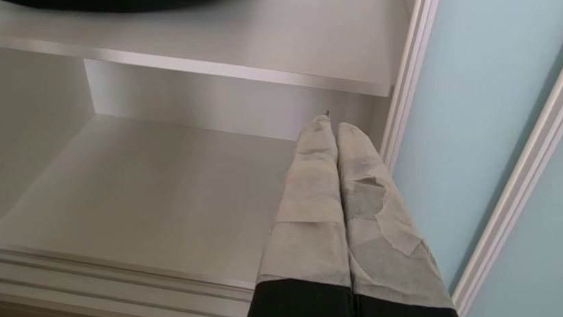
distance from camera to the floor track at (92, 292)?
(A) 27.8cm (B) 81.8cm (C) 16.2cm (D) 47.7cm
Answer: B
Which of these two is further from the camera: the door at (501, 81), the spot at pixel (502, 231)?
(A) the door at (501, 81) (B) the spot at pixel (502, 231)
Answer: B
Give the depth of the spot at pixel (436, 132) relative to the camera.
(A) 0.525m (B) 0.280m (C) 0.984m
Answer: A
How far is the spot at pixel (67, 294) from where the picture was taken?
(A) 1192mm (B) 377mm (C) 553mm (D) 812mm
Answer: D
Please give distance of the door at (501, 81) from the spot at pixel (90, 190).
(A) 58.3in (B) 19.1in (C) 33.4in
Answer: C
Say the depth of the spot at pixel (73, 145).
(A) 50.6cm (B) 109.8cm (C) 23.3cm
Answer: B
